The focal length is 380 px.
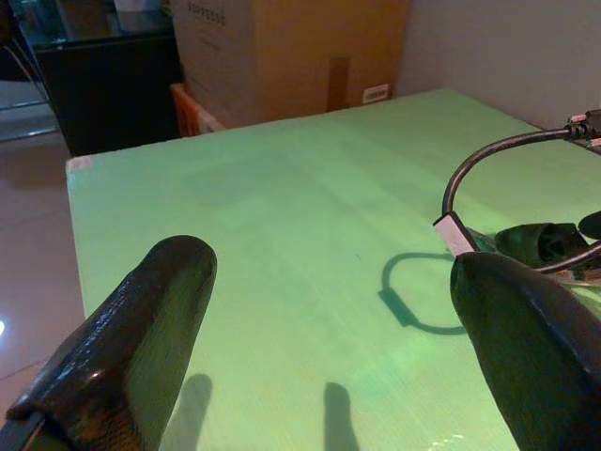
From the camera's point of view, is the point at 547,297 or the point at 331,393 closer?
the point at 547,297

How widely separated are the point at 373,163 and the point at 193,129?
1.671 feet

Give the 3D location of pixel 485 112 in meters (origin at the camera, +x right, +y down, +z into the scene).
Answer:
(0.279, -0.176, 0.588)

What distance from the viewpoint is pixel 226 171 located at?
1.315 ft

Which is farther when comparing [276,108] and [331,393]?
[276,108]

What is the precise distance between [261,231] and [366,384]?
155 mm

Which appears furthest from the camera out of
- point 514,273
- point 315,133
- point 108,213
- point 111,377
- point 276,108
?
point 276,108

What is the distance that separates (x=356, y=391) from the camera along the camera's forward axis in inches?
8.54

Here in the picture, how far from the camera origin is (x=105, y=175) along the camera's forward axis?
1.251 ft

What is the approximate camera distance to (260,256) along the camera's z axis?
30.2 centimetres

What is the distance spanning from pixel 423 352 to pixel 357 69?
53.6cm

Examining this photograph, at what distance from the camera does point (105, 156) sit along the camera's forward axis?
1.346 feet

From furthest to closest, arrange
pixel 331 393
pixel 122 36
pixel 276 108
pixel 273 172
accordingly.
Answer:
pixel 122 36, pixel 276 108, pixel 273 172, pixel 331 393

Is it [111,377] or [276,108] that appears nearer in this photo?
[111,377]

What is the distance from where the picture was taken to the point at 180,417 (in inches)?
7.80

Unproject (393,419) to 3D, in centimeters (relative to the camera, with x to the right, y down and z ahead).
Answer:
(4.8, 10.5, 20.6)

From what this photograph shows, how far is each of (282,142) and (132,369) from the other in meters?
0.420

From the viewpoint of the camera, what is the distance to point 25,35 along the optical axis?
2.480ft

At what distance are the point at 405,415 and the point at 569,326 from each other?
169 mm

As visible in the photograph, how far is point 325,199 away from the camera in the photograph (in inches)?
14.58

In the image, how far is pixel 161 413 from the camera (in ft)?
0.246

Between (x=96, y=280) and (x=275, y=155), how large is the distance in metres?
0.233

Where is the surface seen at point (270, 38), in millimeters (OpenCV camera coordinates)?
(-49, -261, 528)
